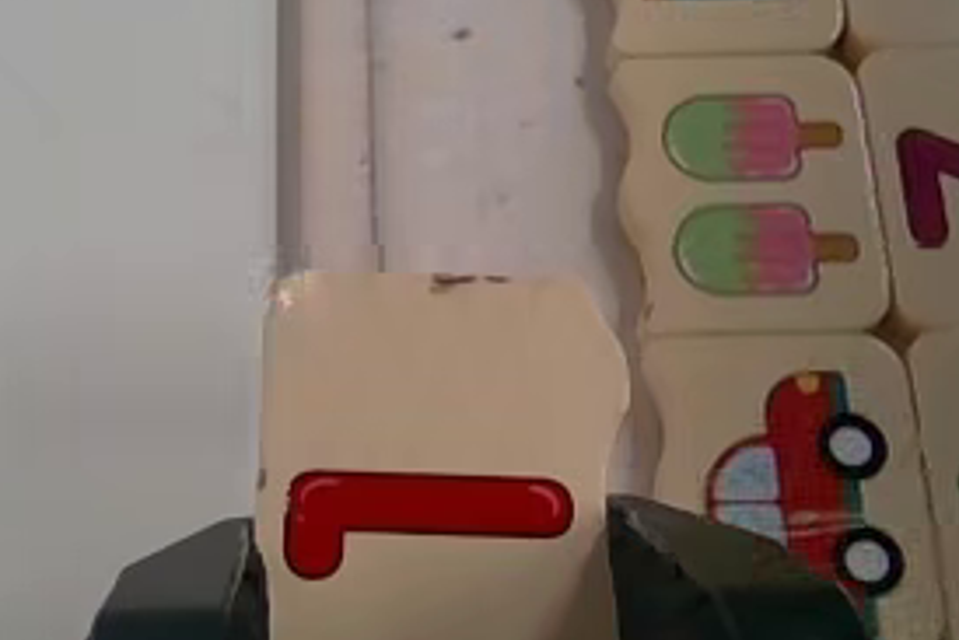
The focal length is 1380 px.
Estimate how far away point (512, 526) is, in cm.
9.8
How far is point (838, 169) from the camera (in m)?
0.156
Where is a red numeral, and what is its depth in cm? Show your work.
Location: (330, 501)
Edge pixels: (285, 526), (568, 526)
Size in pixels = 568 - 285 = 283 px
True size ≈ 2.0 cm
Depth = focal length · true size / size in pixels = 1380 · 2.0 / 283 = 9.8 cm
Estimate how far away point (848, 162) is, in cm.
15.7
